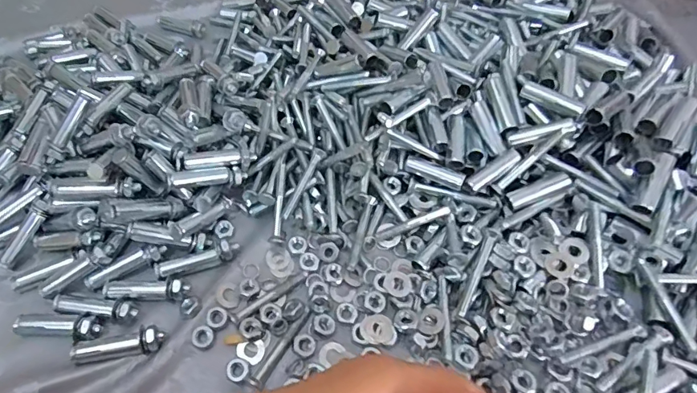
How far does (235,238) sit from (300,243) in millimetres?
46

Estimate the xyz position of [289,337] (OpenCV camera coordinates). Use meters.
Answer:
(-0.037, 0.084, 0.282)

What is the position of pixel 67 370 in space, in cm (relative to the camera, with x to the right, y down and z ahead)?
(-16.5, 10.3, 25.9)

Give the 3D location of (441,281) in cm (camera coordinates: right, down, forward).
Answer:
(5.5, 5.2, 30.6)

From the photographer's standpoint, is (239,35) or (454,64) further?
(239,35)

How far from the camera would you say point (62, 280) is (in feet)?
0.919

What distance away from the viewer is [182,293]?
288mm

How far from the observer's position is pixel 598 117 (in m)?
0.318

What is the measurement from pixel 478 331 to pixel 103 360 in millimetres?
218

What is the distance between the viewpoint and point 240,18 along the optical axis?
0.435 metres

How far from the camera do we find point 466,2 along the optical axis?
1.379 ft

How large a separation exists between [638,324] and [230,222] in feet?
0.833

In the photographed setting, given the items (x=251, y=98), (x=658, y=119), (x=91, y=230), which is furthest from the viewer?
(x=251, y=98)

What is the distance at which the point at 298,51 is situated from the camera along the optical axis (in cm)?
37.4

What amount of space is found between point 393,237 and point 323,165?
69mm

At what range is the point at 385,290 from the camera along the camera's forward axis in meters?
0.302

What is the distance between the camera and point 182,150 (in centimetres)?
31.4

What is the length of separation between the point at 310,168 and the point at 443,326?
0.130 meters

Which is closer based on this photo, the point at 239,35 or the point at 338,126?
the point at 338,126

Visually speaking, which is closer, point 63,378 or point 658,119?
point 63,378

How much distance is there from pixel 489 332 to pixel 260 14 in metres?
0.339

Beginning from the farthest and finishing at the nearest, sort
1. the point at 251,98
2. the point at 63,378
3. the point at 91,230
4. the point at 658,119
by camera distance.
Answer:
the point at 251,98
the point at 658,119
the point at 91,230
the point at 63,378

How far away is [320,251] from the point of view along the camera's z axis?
0.312m
